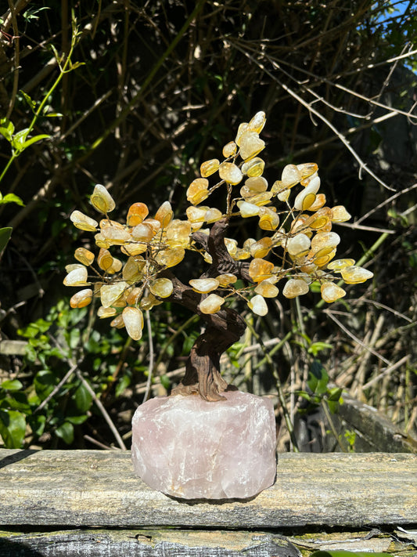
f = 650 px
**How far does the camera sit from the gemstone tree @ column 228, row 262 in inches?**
About 22 inches.

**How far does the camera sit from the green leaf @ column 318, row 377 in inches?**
About 32 inches.

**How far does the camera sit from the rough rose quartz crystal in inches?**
About 20 inches.

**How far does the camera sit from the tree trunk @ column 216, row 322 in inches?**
About 22 inches.

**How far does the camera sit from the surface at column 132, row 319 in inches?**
About 19 inches.

